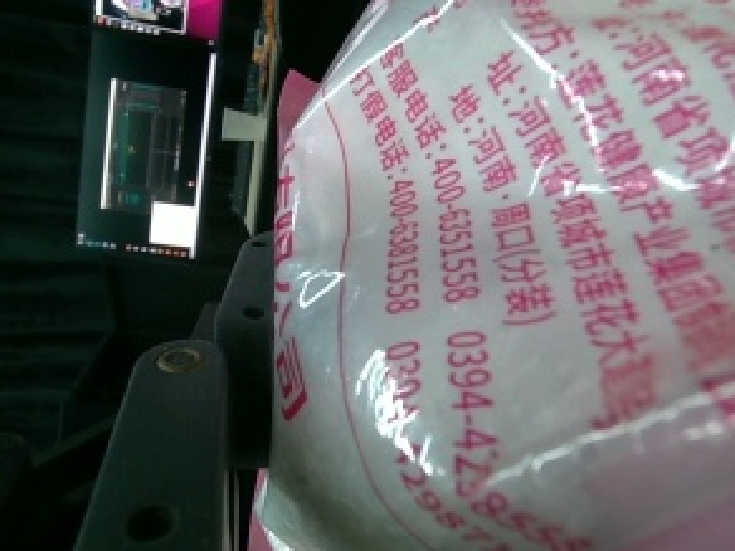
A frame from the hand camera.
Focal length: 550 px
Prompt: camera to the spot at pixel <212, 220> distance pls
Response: About 177.2 centimetres.

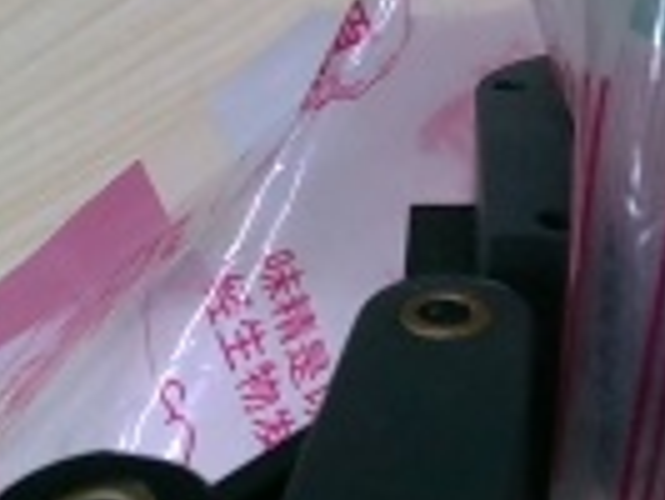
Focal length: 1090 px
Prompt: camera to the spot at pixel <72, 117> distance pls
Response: About 23.4 centimetres.

